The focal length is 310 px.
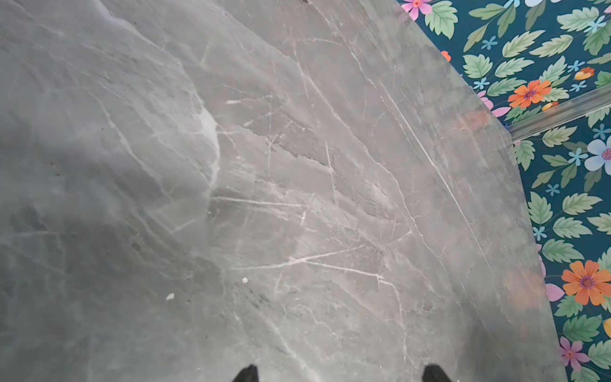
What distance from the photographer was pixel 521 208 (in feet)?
2.032

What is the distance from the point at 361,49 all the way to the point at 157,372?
1.073 feet

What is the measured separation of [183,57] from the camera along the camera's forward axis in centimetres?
20.3

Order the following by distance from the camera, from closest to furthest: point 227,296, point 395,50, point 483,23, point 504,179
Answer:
point 227,296 < point 395,50 < point 483,23 < point 504,179

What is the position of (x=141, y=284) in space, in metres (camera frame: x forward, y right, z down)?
(0.153, -0.073, 0.041)

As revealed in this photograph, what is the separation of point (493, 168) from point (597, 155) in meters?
0.308

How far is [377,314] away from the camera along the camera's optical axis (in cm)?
24.5

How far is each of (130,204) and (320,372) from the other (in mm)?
143

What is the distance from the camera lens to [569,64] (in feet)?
1.928

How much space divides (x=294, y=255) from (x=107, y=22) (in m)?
0.157

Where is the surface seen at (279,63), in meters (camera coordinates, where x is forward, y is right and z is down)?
(0.255, -0.018, -0.093)

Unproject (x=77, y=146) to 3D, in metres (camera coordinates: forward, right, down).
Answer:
(0.155, -0.100, -0.018)

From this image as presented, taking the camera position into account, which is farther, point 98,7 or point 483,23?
point 483,23

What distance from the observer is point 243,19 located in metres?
0.244

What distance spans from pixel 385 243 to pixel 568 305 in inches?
24.68

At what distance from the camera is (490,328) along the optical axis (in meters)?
0.370

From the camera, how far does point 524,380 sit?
1.294ft

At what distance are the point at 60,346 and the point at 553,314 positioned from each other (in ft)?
2.738

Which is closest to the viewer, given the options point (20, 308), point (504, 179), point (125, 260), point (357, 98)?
point (20, 308)

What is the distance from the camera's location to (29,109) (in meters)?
0.148

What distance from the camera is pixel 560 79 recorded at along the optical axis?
0.621m

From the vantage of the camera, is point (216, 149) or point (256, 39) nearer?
point (216, 149)
